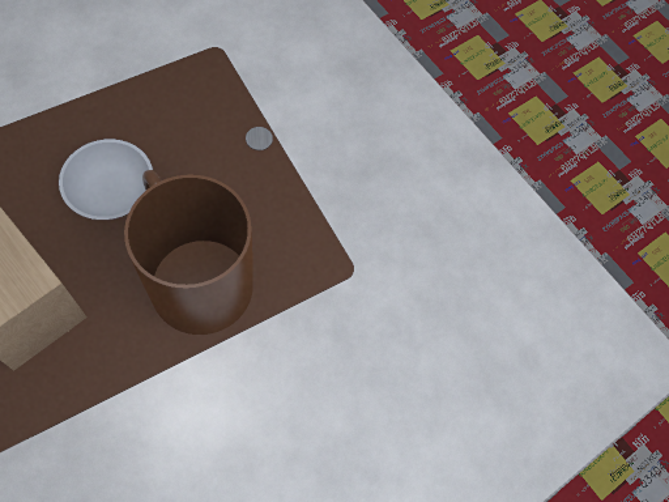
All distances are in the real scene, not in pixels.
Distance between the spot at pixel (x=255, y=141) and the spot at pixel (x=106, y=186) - 138 mm
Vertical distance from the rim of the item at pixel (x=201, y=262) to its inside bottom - 108 mm
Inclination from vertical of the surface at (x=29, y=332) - 0 degrees
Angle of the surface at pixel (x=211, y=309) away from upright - 0 degrees
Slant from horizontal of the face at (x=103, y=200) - 1 degree
